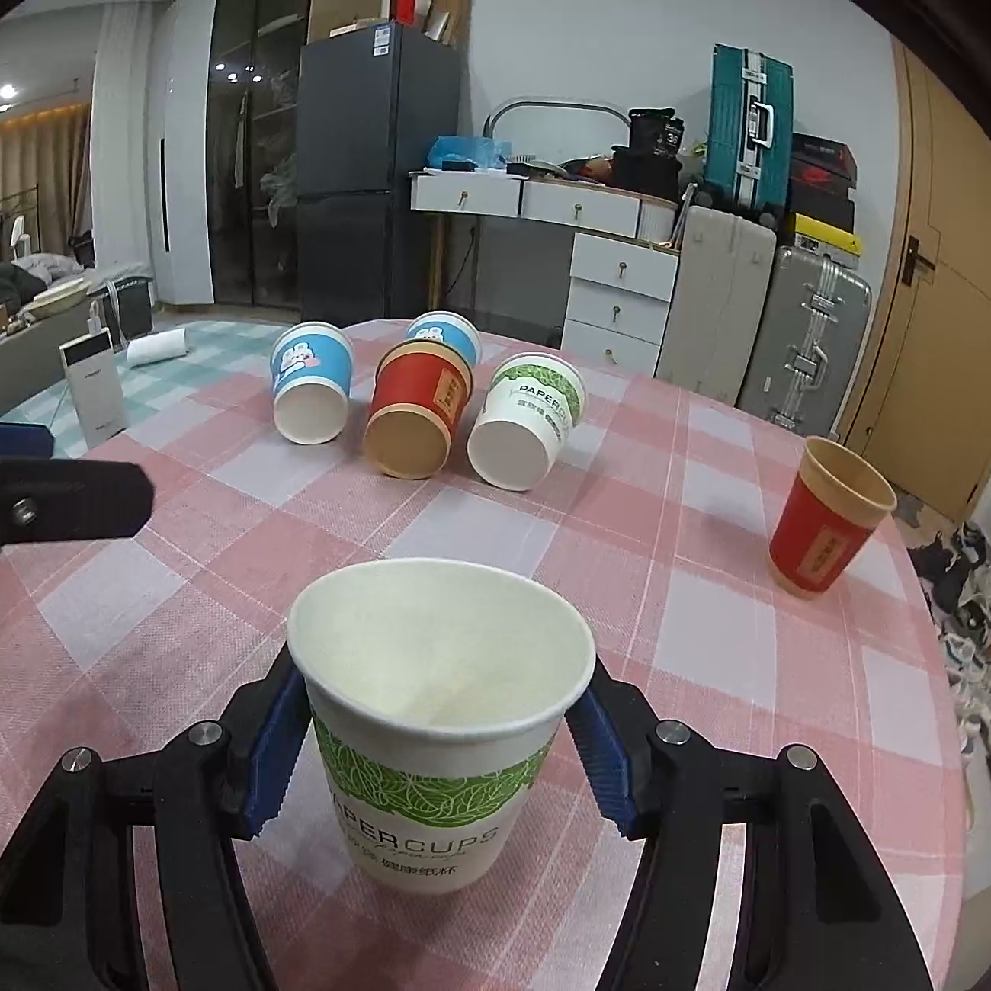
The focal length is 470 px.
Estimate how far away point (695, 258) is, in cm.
112.6
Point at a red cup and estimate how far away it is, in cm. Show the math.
Pixel: (425, 383)
Opposite edges: (373, 394), (458, 423)
Size in pixels = √((458 - 373)² + (423 - 394)²) = 90 px
Real size ≈ 5.9 cm
Distance from the camera = focal length · real size / size in pixels = 470 · 5.9 / 90 = 30.8 cm
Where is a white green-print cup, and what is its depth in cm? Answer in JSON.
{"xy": [421, 631], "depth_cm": 11.8}
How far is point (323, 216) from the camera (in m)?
1.648
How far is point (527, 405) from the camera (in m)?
0.278
